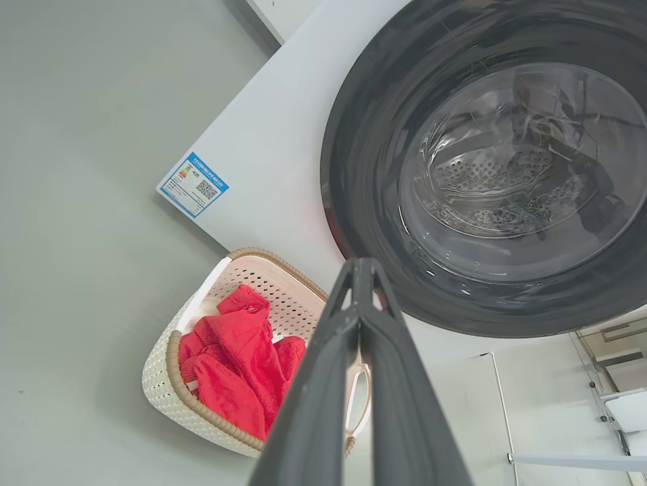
Prompt: what is distance of the spot at pixel (556, 83) to the camera
A) 309 millimeters B) 194 millimeters
Response: A)

Prompt: Please give distance of the spot at pixel (478, 185) from the spot at pixel (540, 92).
A) 132 millimeters B) 279 millimeters
Response: A)

Prompt: I'd like the distance from the camera to the spot at pixel (478, 185).
A) 606 millimeters B) 298 millimeters C) 425 millimeters D) 866 millimeters
Response: C)

Prompt: How far does the camera sit from the spot at pixel (540, 92)?
A) 74 millimeters B) 36 millimeters C) 321 millimeters D) 155 millimeters
Response: C)

